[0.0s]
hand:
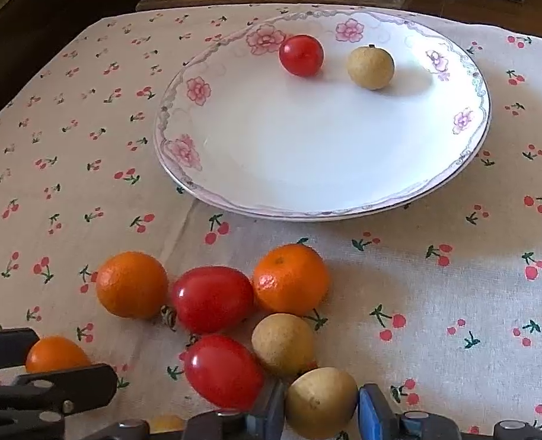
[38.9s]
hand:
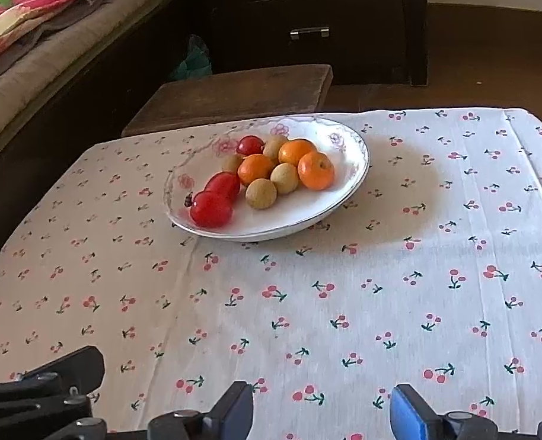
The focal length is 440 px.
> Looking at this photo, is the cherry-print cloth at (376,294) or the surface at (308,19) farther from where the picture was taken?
The surface at (308,19)
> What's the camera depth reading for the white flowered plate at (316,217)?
0.33 m
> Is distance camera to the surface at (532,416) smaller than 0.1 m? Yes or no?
No
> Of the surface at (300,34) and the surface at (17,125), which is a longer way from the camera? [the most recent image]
The surface at (300,34)
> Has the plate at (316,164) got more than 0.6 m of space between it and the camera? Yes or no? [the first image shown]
No
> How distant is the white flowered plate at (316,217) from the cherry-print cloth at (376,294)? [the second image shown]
0.07 m
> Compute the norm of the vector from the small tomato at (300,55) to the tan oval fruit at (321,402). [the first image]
0.22 m
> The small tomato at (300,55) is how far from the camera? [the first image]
0.27 m
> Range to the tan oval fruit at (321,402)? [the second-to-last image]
0.13 m
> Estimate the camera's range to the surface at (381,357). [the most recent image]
0.26 m
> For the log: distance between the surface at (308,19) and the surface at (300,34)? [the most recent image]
0.05 m
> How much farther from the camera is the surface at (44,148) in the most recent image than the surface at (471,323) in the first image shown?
0.40 m
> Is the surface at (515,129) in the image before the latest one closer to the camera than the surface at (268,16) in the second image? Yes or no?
Yes
